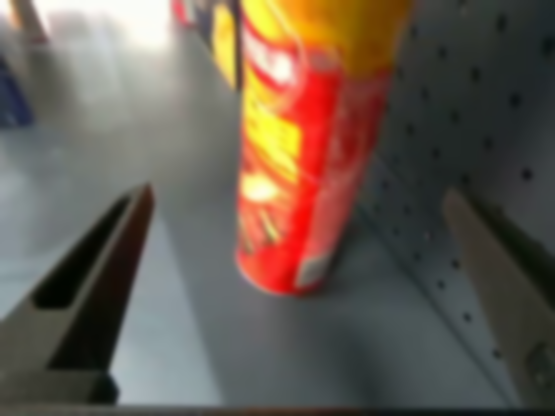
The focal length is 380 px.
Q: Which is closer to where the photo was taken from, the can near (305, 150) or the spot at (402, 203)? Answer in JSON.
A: {"result": "can near (305, 150)"}
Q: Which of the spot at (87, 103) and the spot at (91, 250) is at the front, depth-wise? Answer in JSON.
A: {"result": "spot at (91, 250)"}
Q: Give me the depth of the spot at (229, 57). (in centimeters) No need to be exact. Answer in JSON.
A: {"result_cm": 40}
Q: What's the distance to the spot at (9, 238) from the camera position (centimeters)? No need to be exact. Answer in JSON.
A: {"result_cm": 25}
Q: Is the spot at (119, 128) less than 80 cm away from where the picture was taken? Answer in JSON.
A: {"result": true}
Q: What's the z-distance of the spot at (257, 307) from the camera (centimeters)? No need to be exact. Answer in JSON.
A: {"result_cm": 24}
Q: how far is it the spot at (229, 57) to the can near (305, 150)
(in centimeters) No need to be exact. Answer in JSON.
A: {"result_cm": 28}
